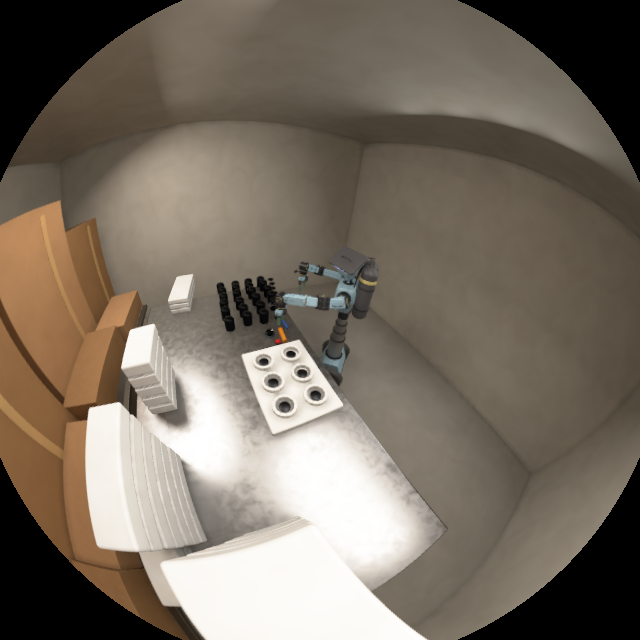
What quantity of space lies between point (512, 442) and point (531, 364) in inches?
46.58

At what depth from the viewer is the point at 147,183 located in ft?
5.658

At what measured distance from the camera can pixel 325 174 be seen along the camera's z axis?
297.3 cm

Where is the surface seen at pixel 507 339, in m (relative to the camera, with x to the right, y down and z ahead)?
(2.205, 0.229, 1.766)

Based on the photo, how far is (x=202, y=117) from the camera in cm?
143.4

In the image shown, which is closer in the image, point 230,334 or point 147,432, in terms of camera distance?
point 147,432

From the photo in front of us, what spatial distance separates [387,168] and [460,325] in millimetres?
2664

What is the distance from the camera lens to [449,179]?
1.897m

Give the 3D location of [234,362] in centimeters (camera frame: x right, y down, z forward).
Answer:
(-63.5, 31.6, 145.0)

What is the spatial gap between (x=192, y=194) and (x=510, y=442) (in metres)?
5.617

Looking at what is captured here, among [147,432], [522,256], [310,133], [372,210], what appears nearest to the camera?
[147,432]

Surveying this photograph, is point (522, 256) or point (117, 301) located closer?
point (522, 256)

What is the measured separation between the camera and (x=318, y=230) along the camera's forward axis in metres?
3.614

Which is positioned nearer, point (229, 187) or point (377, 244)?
point (229, 187)

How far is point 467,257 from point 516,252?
0.663 meters

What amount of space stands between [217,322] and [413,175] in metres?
3.176

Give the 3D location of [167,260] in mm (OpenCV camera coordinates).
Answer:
(-2351, -917, 2551)

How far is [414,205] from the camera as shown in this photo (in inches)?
98.88

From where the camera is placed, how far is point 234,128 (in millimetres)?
1871

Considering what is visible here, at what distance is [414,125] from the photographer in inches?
55.44

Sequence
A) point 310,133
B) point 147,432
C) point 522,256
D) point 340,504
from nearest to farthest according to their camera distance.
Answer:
1. point 147,432
2. point 340,504
3. point 522,256
4. point 310,133

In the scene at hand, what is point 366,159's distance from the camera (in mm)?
2954

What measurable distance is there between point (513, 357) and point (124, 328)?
416.1 cm
